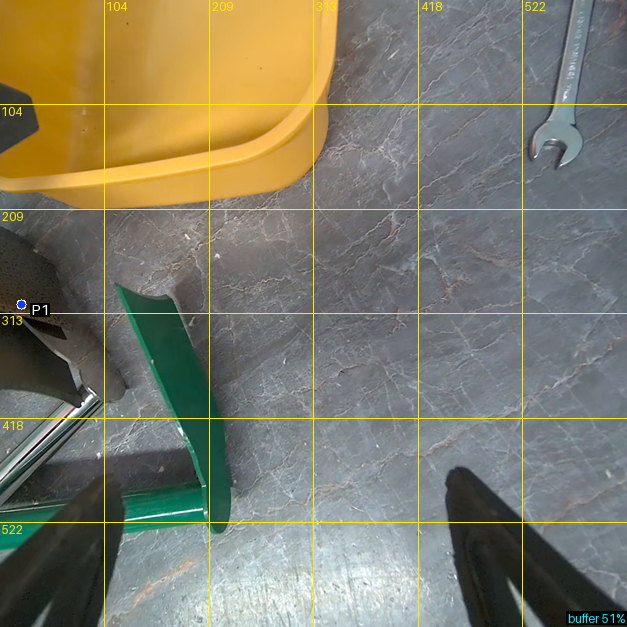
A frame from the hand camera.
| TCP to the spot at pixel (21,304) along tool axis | 14.4cm |
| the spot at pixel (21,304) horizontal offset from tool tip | left: 17.4cm |
